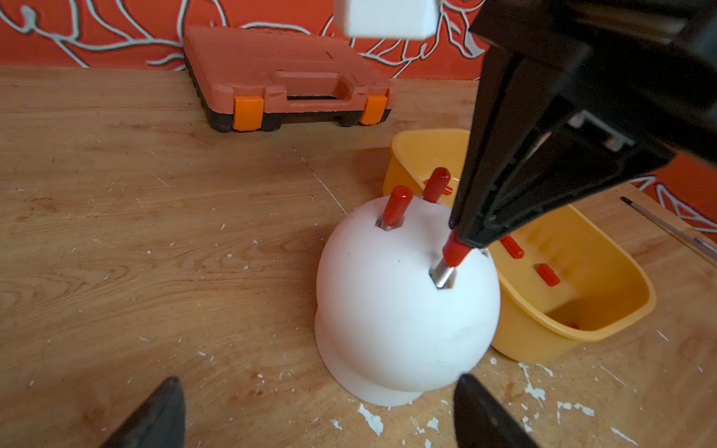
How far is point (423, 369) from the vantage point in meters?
0.198

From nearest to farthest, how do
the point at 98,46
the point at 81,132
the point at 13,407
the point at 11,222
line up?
the point at 13,407 → the point at 11,222 → the point at 81,132 → the point at 98,46

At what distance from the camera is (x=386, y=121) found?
1.807ft

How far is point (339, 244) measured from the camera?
0.704 feet

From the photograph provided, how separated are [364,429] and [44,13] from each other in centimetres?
54.2

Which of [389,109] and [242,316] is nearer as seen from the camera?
[242,316]

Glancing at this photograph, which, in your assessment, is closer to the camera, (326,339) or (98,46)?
(326,339)

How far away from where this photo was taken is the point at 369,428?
0.241 meters

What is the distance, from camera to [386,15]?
9.0cm

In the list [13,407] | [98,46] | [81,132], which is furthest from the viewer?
[98,46]

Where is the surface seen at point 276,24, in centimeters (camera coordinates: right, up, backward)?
(-13.2, 30.1, -53.1)

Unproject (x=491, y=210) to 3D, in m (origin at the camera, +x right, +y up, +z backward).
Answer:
(0.057, 0.006, -0.161)

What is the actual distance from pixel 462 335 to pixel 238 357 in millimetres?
146

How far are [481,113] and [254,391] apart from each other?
0.203 m

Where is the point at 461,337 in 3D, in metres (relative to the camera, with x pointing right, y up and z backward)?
(0.052, -0.054, -0.197)

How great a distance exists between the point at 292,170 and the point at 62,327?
247 millimetres

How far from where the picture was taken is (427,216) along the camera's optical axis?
0.710ft

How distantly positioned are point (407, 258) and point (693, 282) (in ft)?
1.600

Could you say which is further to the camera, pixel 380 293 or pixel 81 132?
pixel 81 132

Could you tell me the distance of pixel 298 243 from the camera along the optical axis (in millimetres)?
326

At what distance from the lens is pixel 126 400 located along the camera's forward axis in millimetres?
200

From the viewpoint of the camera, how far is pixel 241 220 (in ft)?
1.053

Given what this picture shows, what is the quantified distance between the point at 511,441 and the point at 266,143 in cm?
38.8
